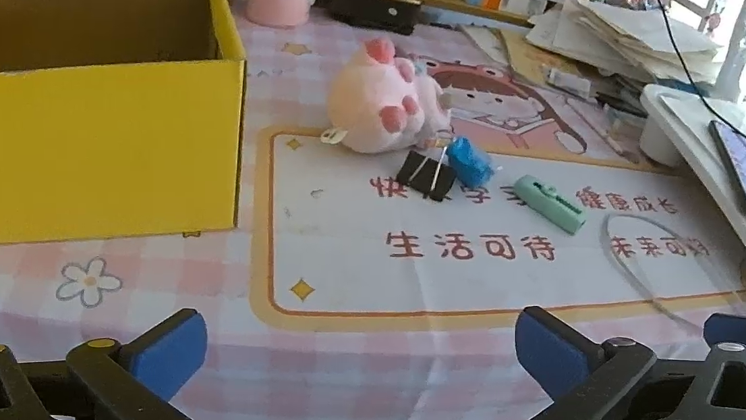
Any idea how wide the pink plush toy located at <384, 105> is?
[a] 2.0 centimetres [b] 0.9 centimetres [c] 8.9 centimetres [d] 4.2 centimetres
c
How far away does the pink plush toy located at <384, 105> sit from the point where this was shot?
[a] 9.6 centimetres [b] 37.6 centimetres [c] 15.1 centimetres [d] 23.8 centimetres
b
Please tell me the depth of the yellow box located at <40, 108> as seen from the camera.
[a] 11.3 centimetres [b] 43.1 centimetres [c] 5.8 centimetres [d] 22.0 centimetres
d
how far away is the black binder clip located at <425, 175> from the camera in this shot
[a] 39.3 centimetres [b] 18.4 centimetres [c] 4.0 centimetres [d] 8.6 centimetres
a
